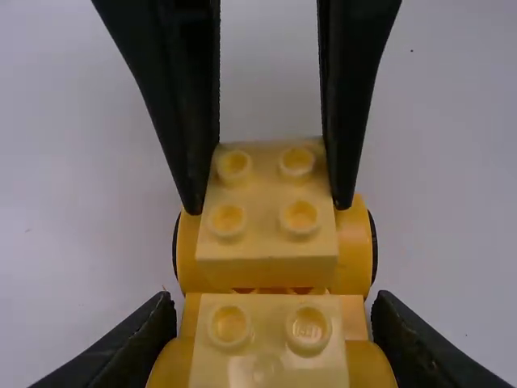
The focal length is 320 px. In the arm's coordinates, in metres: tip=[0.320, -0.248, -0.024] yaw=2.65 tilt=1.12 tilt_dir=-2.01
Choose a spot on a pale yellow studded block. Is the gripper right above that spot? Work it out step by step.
Pale yellow studded block: at (268, 356)
Where the gripper would land: (267, 311)
Offset right in the picture ≈ 0.003 m
Offset up in the picture ≈ -0.018 m
Picture right, in the arm's axes = (cos(yaw), sin(yaw)) = (cos(2.65), sin(2.65)) = (-0.882, 0.472)
Picture up, in the arm's axes = (-sin(yaw), cos(yaw)) = (-0.472, -0.882)
Move = offset right × picture right + offset up × picture up = 0.003 × (-0.882, 0.472) + (-0.018) × (-0.472, -0.882) = (0.006, 0.017) m
Goal = tip + move = (0.320, -0.248) + (0.006, 0.017) = (0.326, -0.231) m
Length of the move = √(0.006² + 0.017²) = 0.018 m
Lined up (within 0.02 m)? 0.018 < 0.02, so yes
